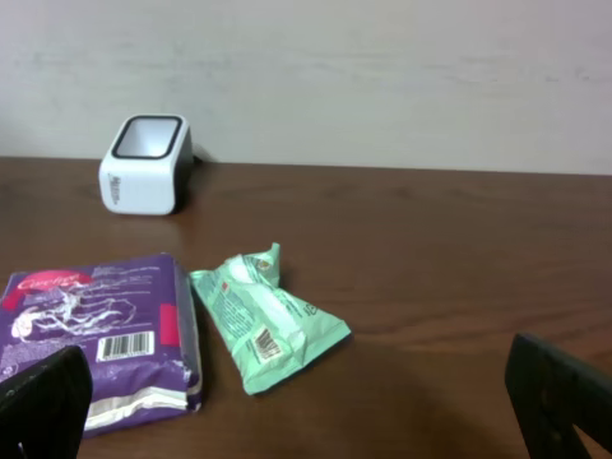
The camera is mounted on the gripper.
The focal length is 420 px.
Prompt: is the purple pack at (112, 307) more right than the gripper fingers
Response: nope

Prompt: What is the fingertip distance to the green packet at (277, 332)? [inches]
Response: Estimated at 7.6 in.

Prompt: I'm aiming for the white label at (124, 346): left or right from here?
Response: My answer: left.

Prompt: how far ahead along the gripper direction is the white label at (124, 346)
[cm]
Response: Around 11.9 cm forward.

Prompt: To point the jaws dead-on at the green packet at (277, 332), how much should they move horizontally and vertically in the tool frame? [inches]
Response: The gripper should go 0.4 in left and 4.4 in down.

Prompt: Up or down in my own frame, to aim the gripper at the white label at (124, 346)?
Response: In gripper coordinates, the vertical direction toward the white label at (124, 346) is down.

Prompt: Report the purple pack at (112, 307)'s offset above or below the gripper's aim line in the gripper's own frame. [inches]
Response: The up/down offset of the purple pack at (112, 307) from the tool axis, in the end effector's frame, is 3.4 in down.

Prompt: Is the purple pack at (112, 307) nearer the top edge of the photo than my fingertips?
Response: Yep.

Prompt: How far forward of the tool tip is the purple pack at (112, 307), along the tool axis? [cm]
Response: About 14.9 cm, forward only.

